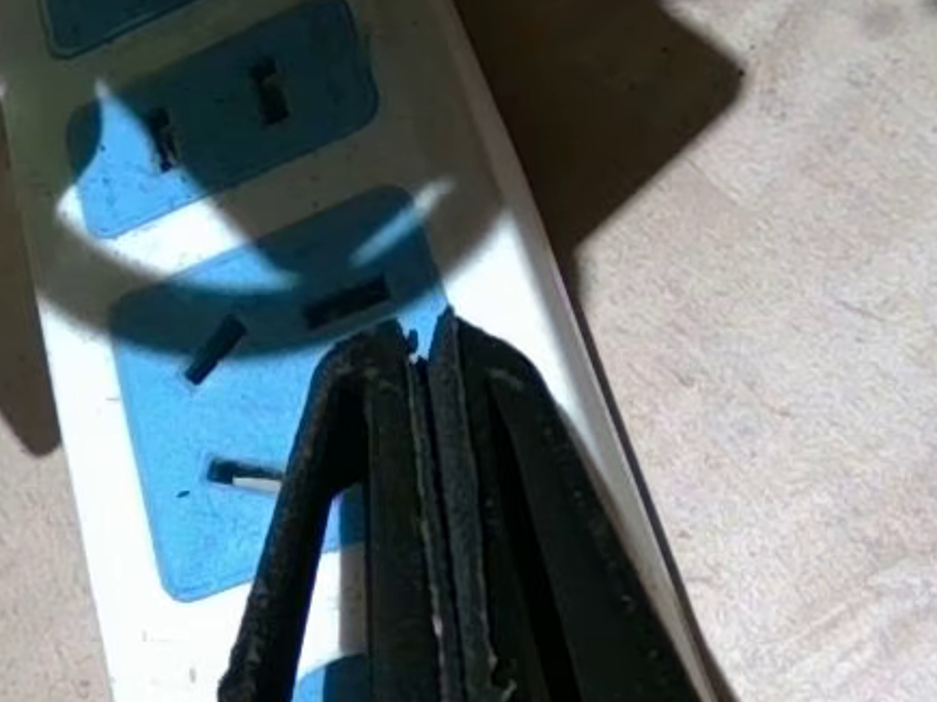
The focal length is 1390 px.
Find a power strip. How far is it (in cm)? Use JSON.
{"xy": [268, 177], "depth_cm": 15.9}
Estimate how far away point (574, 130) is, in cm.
16.2
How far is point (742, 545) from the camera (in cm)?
14.4
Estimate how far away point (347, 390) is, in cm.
12.1
